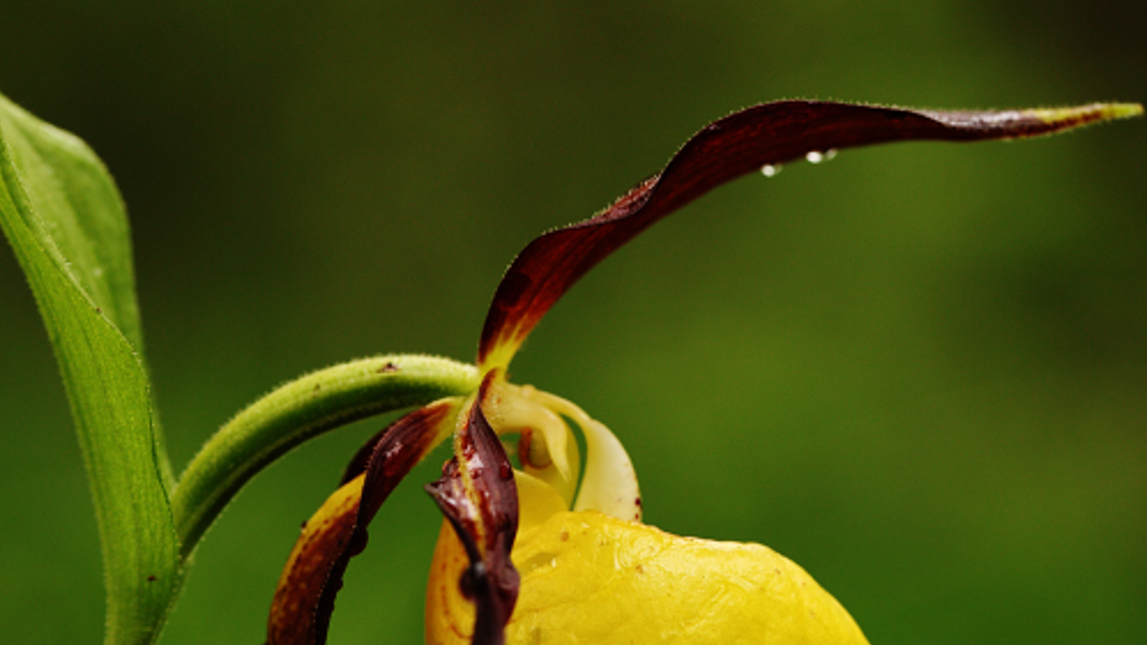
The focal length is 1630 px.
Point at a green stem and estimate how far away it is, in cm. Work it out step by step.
Position in the image: (302, 425)
Endpoints: (171, 498), (471, 365)
Apparent span = sqrt((471 - 171)**2 + (498 - 365)**2) = 328 px
Actual span ~ 2.2 cm
Distance from the camera = focal length * actual span / apparent span = 1630 * 2.2 / 328 = 10.9 cm
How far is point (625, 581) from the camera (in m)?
0.107
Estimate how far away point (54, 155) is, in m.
0.119
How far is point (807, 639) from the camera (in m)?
0.107
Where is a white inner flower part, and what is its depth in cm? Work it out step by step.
Position in the image: (563, 450)
Endpoints: (491, 390), (639, 512)
Apparent span = sqrt((639 - 491)**2 + (512 - 390)**2) = 192 px
Actual span ~ 1.4 cm
Distance from the camera = focal length * actual span / apparent span = 1630 * 1.4 / 192 = 11.9 cm
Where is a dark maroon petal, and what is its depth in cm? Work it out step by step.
Position in the image: (728, 164)
Endpoints: (498, 289), (1125, 104)
Apparent span = sqrt((1125 - 498)**2 + (289 - 104)**2) = 654 px
Actual span ~ 4.5 cm
Distance from the camera = focal length * actual span / apparent span = 1630 * 4.5 / 654 = 11.2 cm
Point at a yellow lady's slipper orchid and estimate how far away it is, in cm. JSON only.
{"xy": [599, 586], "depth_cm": 10.7}
